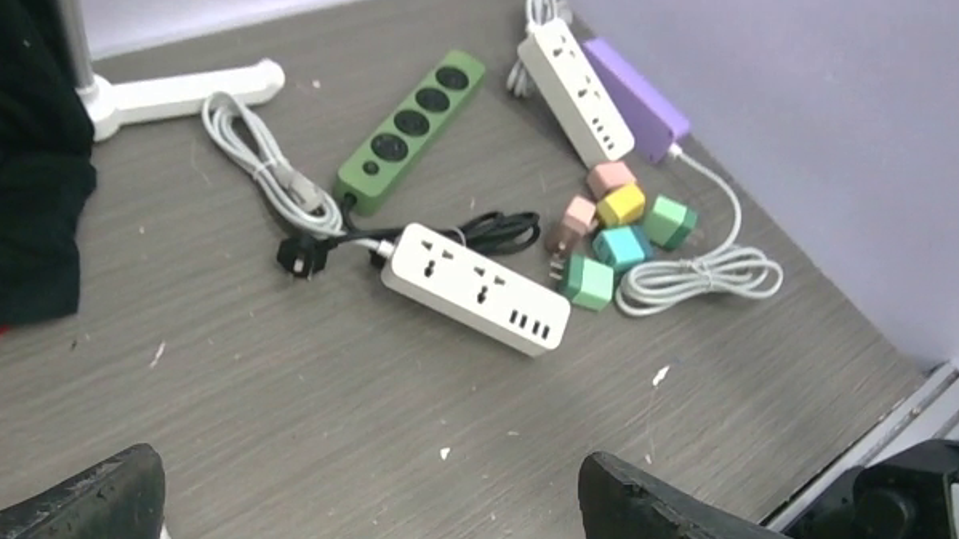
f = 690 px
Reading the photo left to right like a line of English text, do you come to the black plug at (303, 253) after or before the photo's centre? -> Before.
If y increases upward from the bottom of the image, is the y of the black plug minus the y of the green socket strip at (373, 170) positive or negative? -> Negative.
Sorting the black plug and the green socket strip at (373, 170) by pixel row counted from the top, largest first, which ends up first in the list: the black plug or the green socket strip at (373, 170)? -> The black plug.
